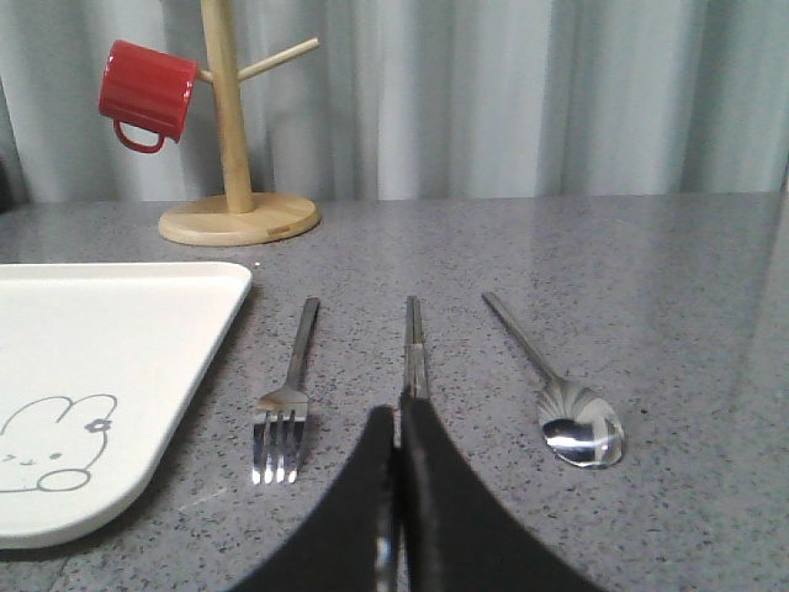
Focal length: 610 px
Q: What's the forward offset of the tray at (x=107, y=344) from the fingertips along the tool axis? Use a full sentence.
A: In the pointing direction, the distance still to close between the jaws and the tray at (x=107, y=344) is 23 centimeters.
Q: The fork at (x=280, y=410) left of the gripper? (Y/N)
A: Y
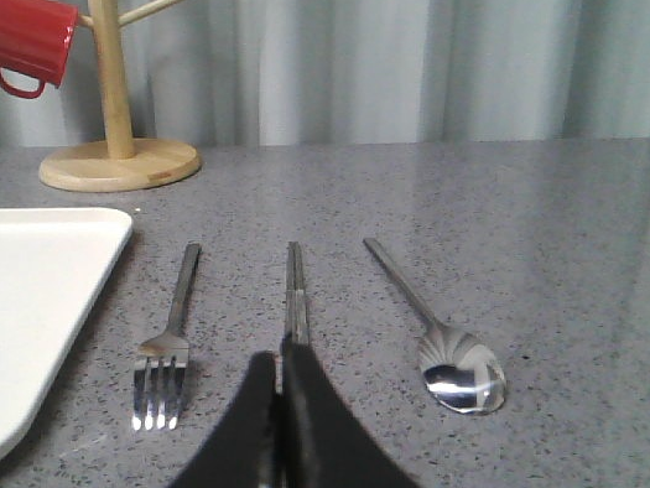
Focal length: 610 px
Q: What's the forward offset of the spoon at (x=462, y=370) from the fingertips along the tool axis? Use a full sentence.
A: In the pointing direction, the distance still to close between the jaws and the spoon at (x=462, y=370) is 13 centimeters.
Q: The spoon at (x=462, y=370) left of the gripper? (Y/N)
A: N
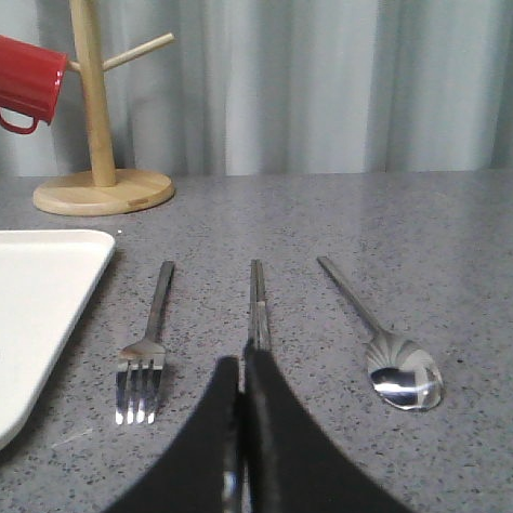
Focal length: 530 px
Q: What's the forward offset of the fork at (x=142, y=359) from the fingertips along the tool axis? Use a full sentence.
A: In the pointing direction, the distance still to close between the jaws and the fork at (x=142, y=359) is 14 centimeters.
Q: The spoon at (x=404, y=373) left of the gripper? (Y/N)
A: N
